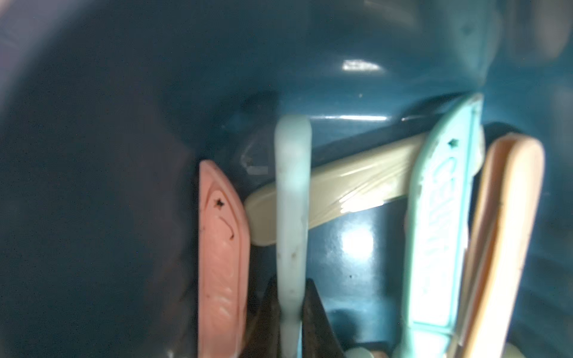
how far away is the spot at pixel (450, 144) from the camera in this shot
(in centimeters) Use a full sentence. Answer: In this image, the depth of the spot at pixel (450, 144) is roughly 6.9 cm.
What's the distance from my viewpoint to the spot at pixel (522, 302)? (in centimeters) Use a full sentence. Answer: The spot at pixel (522, 302) lies at roughly 8.8 cm from the camera.
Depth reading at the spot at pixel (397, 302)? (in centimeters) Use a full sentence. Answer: From the lens, the spot at pixel (397, 302) is about 9.7 cm away.
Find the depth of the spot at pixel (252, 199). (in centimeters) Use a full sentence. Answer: The camera's distance to the spot at pixel (252, 199) comes out to 8.0 cm.
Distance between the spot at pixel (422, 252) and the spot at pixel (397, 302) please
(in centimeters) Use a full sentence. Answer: The distance of the spot at pixel (422, 252) from the spot at pixel (397, 302) is about 3.8 cm.
